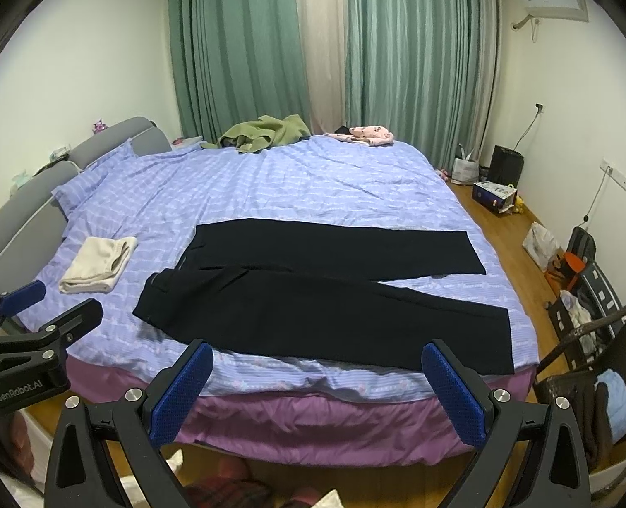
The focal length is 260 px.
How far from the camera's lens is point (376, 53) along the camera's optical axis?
1.72 meters

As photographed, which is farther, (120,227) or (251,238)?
(120,227)

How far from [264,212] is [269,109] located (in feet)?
6.21

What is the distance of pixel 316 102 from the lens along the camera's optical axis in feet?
6.86

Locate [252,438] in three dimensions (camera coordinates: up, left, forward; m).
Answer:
(-0.426, 0.143, 0.467)

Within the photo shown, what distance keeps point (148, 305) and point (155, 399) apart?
1.800ft

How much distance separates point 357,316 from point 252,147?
1.26 m

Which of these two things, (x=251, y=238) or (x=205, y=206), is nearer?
(x=251, y=238)

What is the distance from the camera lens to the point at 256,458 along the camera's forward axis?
1.499ft

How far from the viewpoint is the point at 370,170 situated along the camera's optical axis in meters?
1.15

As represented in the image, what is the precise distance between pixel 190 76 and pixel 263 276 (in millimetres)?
2509

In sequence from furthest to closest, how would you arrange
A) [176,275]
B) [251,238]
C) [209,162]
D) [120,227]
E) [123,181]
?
[209,162] → [123,181] → [120,227] → [251,238] → [176,275]

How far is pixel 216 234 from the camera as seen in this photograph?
29.96 inches

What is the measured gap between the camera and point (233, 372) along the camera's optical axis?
45.9 centimetres

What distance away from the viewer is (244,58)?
73.22 inches

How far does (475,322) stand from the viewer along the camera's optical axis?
19.78 inches

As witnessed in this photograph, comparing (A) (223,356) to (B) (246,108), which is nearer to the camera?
(A) (223,356)

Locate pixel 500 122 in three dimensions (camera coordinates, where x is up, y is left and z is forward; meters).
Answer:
(1.467, -2.029, 1.947)

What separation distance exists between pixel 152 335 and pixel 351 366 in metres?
0.47

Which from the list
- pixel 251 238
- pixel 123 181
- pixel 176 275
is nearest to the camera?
pixel 176 275

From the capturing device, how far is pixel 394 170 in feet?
3.84

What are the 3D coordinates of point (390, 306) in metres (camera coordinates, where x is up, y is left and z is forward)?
(-0.118, -0.174, 0.547)

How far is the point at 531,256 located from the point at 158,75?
3764 millimetres
